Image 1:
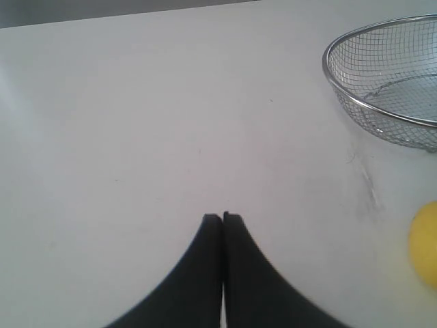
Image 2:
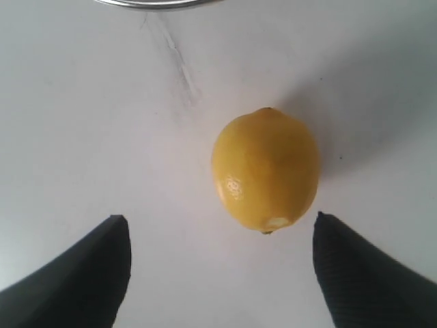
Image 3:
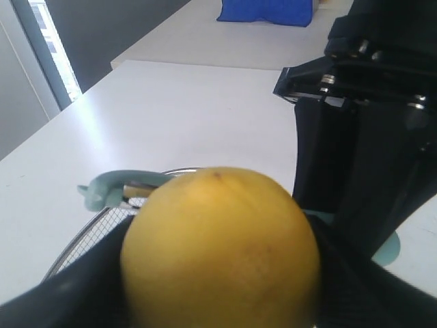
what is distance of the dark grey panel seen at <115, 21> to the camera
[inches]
42.6in
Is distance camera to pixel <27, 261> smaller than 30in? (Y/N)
Y
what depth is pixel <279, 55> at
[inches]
32.9in
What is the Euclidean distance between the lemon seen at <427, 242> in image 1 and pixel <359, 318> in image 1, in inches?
2.6in
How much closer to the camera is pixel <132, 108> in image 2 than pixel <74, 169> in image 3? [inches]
14.3in
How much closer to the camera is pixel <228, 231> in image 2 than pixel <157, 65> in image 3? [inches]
26.8in
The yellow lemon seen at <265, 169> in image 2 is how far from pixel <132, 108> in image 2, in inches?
4.4in
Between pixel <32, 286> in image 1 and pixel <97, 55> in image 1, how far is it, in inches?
15.9in
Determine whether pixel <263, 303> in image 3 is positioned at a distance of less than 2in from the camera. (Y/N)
N
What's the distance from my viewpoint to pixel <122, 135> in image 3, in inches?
25.7in
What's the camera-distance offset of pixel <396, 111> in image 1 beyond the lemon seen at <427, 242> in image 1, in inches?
6.7in
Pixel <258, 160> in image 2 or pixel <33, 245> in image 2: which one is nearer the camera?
pixel <258, 160> in image 2
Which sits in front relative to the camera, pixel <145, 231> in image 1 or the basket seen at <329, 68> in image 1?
pixel <145, 231> in image 1
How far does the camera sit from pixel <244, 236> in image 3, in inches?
3.1in
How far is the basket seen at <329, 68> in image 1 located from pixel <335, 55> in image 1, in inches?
1.6in
